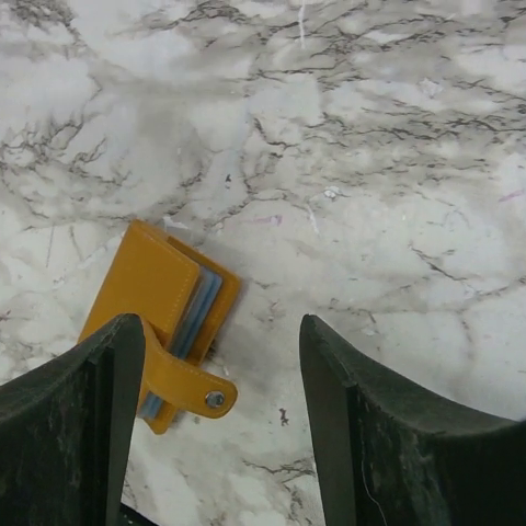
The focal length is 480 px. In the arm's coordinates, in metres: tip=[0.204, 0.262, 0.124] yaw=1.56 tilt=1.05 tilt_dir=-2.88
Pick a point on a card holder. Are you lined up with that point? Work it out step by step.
Card holder: pixel (157, 267)
Going straight down, the gripper lands at: (318, 323)
Offset right in the image ≈ -0.080 m
Offset up in the image ≈ 0.030 m
Image right, in the arm's axes = (cos(yaw), sin(yaw)) = (cos(1.56), sin(1.56)) = (0.011, 1.000)
Image up, in the arm's axes = (-sin(yaw), cos(yaw)) = (-1.000, 0.011)
Move = offset right × image right + offset up × image up = -0.080 × (0.011, 1.000) + 0.030 × (-1.000, 0.011) = (-0.031, -0.080) m
Goal = tip + move = (0.204, 0.262) + (-0.031, -0.080) = (0.173, 0.182) m
Distance to move = √((-0.031)² + (-0.080)²) = 0.086 m
Lined up (within 0.02 m)? 0.086 ≥ 0.02, so no
